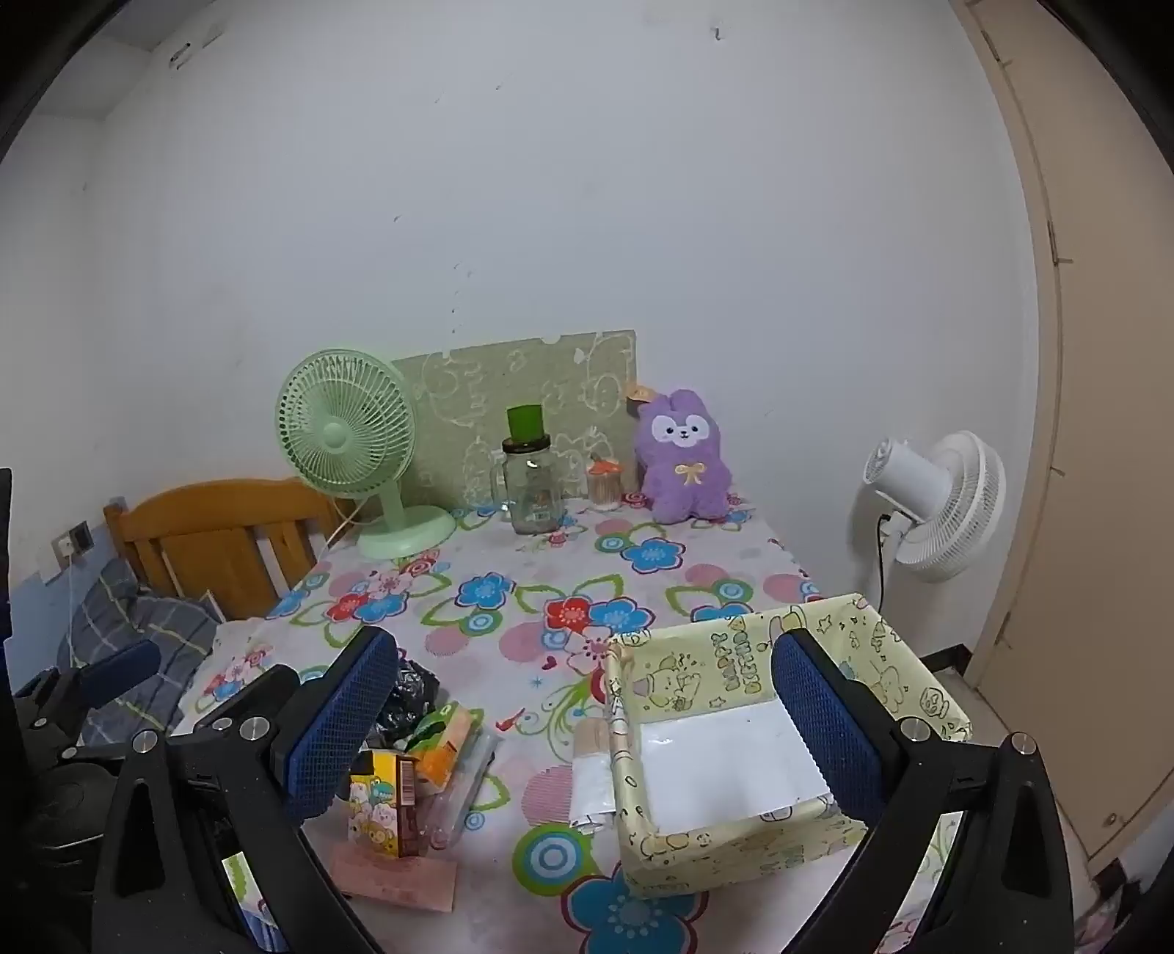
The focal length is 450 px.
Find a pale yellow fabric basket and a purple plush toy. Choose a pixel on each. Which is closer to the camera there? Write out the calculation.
Pale yellow fabric basket: pixel (687, 671), depth ~ 29.3 cm
Purple plush toy: pixel (679, 442), depth ~ 66.5 cm
Comparison: 29.3 < 66.5
Closer: pale yellow fabric basket
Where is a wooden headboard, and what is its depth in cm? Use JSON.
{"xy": [205, 528], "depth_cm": 78.6}
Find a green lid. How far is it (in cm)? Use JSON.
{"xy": [523, 419], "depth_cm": 63.0}
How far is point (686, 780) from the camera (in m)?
0.262
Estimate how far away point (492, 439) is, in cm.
77.2
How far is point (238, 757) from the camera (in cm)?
4.9
